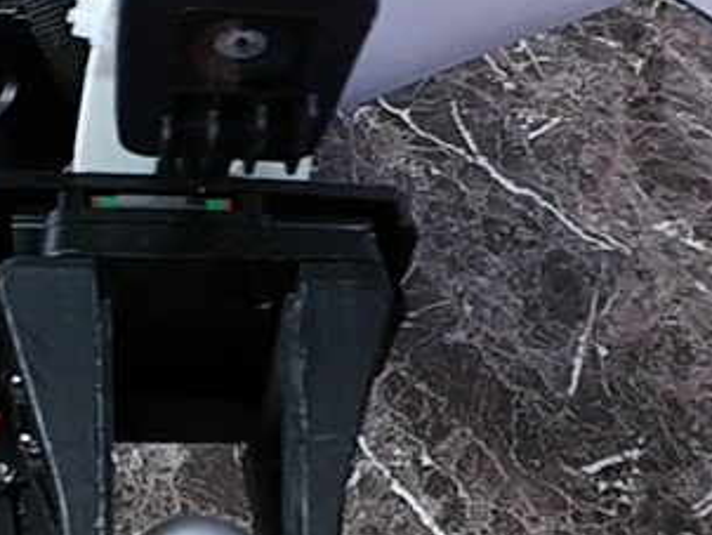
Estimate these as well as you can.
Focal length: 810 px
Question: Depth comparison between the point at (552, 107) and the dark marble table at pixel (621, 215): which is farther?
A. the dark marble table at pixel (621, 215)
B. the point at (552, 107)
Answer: B.

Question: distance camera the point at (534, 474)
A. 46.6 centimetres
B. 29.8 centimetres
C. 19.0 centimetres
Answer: A.

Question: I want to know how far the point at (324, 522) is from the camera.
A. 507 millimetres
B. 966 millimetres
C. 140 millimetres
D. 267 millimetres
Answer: C.

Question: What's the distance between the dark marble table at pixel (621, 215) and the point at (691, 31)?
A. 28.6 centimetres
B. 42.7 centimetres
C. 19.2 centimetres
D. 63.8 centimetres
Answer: A.

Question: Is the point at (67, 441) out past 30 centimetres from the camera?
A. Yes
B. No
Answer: B.

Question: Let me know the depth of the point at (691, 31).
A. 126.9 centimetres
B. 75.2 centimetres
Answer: B.

